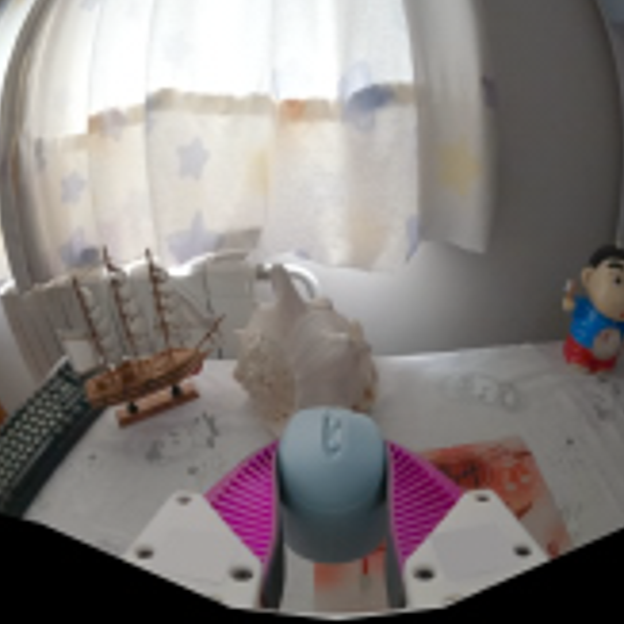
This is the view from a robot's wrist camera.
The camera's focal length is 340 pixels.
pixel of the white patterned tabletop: (560, 445)
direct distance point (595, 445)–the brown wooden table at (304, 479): Can't see any brown wooden table
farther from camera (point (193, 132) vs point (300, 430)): Point (193, 132)
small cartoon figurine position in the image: (602, 312)
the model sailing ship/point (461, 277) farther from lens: Point (461, 277)
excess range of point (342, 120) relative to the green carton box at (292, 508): Not found
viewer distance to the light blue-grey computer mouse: 0.106m
